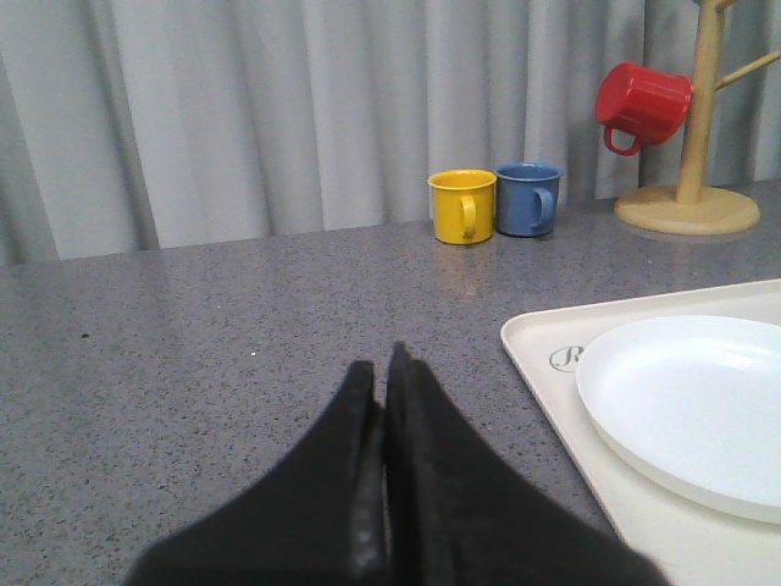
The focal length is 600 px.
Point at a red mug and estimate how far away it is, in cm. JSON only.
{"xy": [643, 103], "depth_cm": 61.7}
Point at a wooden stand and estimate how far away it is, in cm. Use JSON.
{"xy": [685, 208], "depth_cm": 69.7}
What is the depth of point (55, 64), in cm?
63.7
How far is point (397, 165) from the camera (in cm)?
74.7
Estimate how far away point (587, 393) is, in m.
0.381
